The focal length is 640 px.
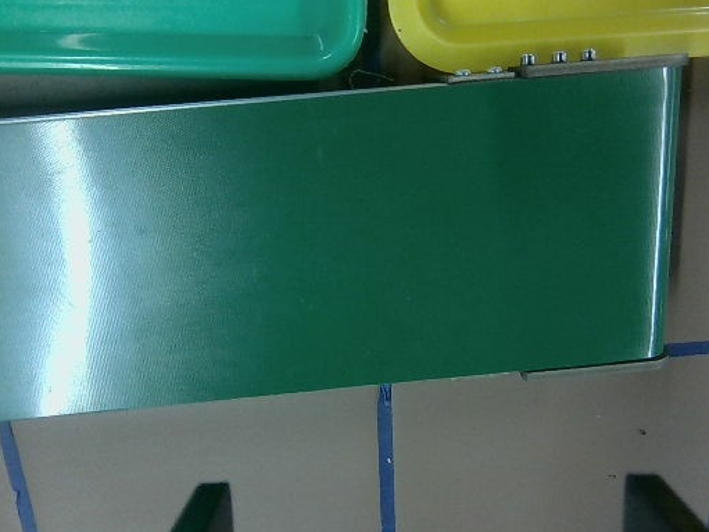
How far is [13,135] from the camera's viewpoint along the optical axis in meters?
0.30

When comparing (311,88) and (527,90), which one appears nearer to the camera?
(527,90)

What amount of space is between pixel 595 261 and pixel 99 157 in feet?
0.80

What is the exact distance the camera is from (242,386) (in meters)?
0.34

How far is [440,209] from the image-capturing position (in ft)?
1.01

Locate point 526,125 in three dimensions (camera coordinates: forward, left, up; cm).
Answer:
(29.7, -8.1, 6.6)

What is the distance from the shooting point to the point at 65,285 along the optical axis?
1.046 feet

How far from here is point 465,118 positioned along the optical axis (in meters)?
0.30

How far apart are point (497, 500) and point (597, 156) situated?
26.1 centimetres

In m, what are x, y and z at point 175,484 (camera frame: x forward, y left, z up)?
(0.436, 0.119, -0.146)

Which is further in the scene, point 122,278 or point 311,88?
point 311,88

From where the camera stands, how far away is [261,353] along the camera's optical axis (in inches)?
13.02

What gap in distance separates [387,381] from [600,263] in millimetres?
124

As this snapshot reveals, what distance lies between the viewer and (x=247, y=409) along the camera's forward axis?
0.42 metres

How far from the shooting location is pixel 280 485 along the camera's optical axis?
43.8 cm

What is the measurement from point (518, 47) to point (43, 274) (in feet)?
0.86

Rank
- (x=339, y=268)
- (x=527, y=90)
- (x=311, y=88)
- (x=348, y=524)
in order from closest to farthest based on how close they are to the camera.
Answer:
1. (x=527, y=90)
2. (x=339, y=268)
3. (x=311, y=88)
4. (x=348, y=524)

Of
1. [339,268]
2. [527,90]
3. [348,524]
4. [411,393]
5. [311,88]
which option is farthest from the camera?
[348,524]

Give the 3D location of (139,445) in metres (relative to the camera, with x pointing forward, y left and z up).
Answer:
(0.426, 0.140, -0.117)

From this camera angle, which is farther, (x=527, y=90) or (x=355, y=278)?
(x=355, y=278)

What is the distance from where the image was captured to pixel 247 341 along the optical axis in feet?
1.08

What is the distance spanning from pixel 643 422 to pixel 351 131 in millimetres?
292

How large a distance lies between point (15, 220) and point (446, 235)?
0.20m
